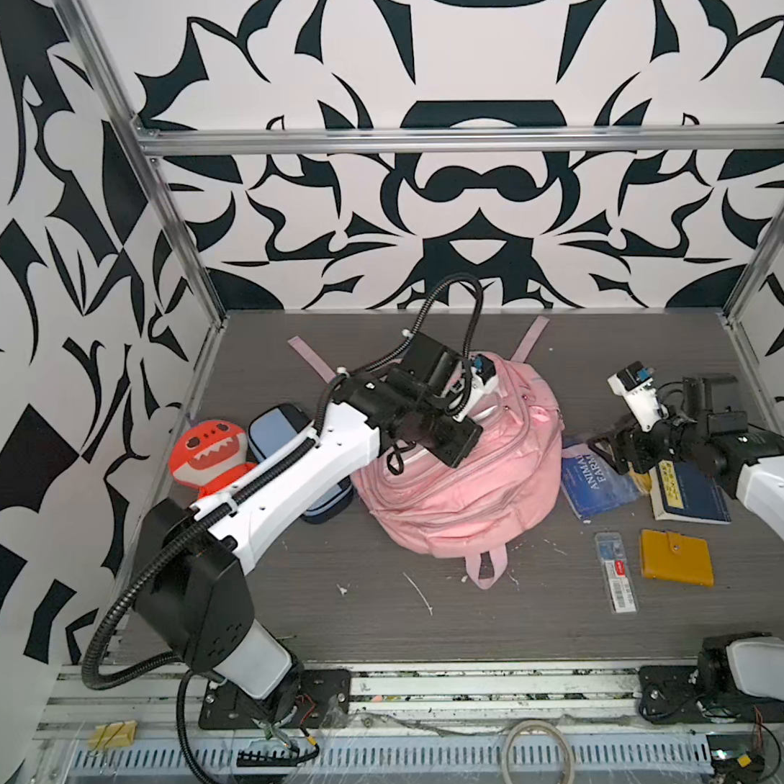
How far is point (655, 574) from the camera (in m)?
0.854
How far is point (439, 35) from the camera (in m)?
0.844
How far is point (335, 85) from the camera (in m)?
0.903
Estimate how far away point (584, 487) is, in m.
0.957
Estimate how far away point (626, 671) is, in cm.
78.9
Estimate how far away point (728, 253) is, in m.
1.170
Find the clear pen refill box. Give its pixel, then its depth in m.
(615, 569), 0.855 m
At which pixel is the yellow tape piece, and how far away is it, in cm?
(112, 733), 71.4 cm
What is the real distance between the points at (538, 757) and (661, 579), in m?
0.316
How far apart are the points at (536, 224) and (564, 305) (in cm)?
24.0
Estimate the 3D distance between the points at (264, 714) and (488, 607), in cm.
33.6
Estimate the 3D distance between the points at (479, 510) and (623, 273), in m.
0.701
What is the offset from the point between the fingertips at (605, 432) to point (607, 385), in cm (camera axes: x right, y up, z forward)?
-1.6, 7.6, -6.9
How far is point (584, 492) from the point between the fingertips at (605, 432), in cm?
14.3
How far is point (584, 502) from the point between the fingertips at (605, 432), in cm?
15.1
